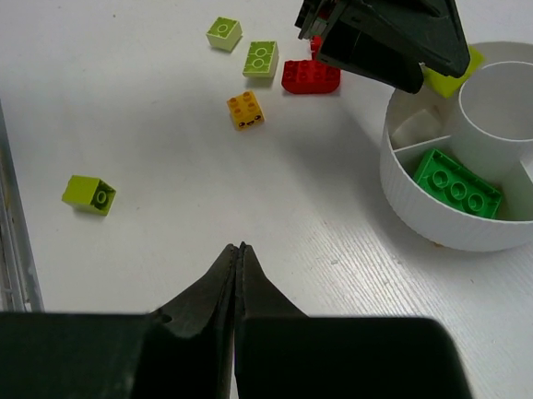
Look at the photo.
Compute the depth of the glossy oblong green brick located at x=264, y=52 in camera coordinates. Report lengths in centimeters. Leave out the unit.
41.9

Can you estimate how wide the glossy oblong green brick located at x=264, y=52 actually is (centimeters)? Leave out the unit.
3.6

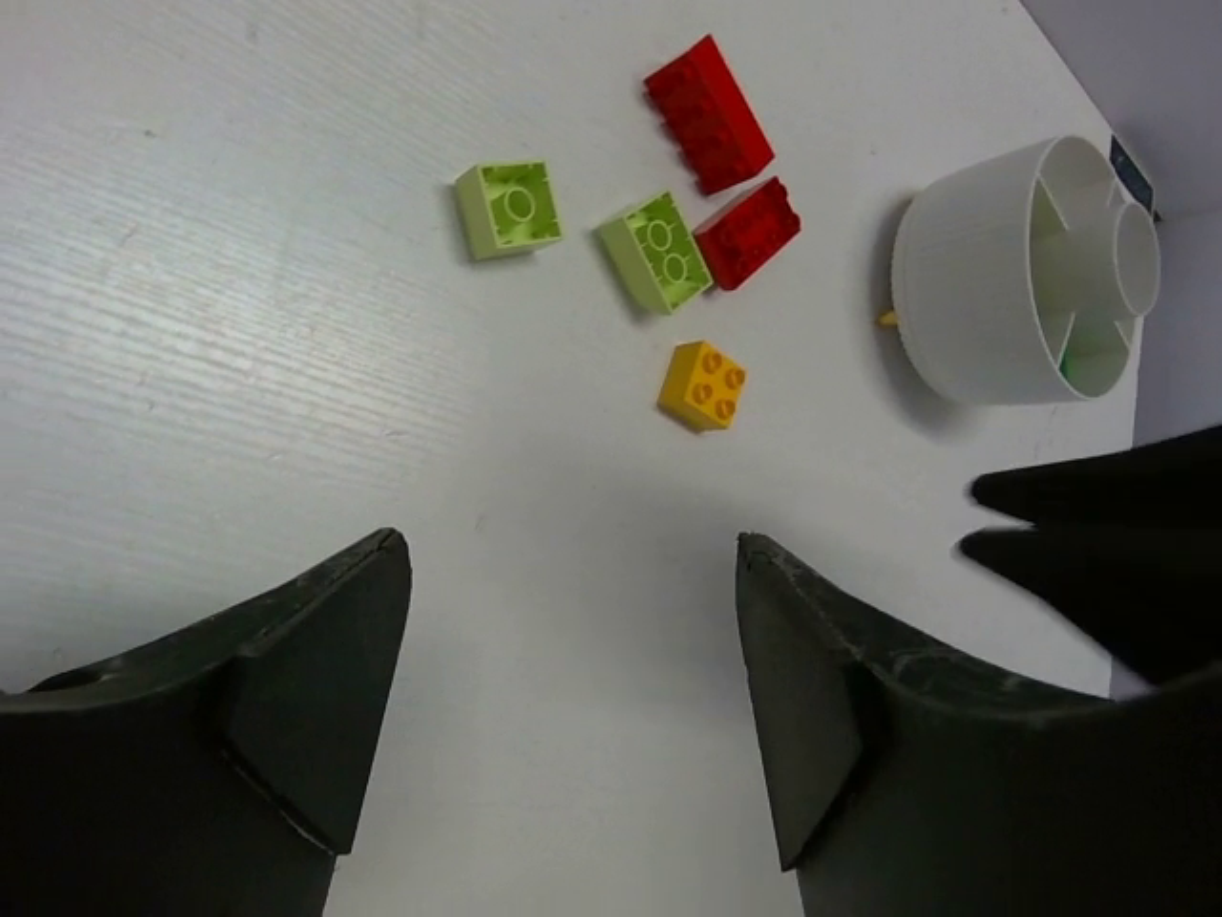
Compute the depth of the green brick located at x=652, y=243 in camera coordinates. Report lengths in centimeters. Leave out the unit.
32.7

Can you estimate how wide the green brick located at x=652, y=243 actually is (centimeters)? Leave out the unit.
3.8

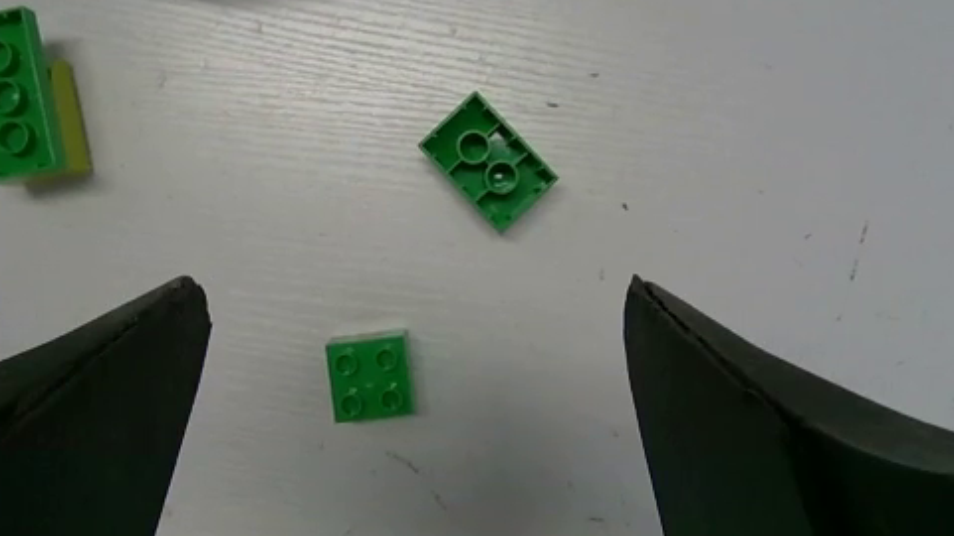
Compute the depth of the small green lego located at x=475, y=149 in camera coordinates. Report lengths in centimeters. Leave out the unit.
31.2

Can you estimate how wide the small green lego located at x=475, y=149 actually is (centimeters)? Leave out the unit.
3.1

